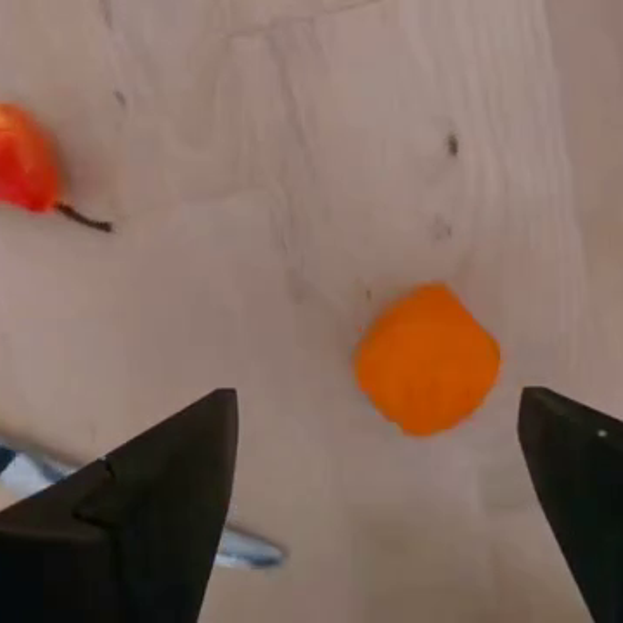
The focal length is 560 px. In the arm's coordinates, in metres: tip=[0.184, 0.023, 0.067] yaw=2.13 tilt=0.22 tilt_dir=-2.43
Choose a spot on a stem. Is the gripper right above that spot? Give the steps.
Stem: at (83, 218)
Going straight down, the gripper lands at: (364, 351)
Gap right in the picture: about -0.090 m
Gap up in the picture: about 0.040 m
Picture right, in the arm's axes = (cos(yaw), sin(yaw)) = (cos(2.13), sin(2.13)) = (-0.531, 0.848)
Picture up, in the arm's axes = (-sin(yaw), cos(yaw)) = (-0.848, -0.531)
Move = gap right * picture right + gap up * picture up = -0.090 * (-0.531, 0.848) + 0.040 * (-0.848, -0.531) = (0.014, -0.098) m
Target = tip + move = (0.184, 0.023) + (0.014, -0.098) = (0.198, -0.075) m
Distance to move = sqrt(0.014^2 + (-0.098)^2) = 0.099 m
Lined up (within 0.02 m)? 0.099 >= 0.02, so no
